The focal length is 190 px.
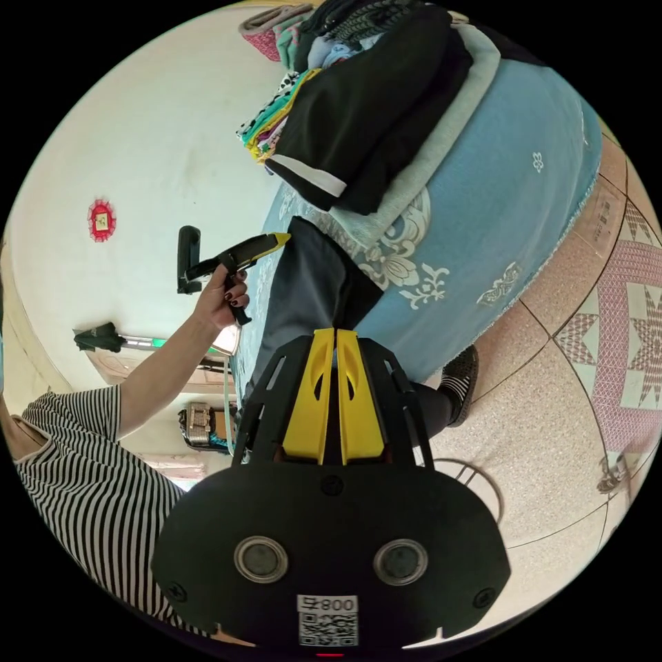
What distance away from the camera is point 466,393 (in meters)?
0.63

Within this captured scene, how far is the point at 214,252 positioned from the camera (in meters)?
1.19

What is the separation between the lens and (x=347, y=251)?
28.8cm
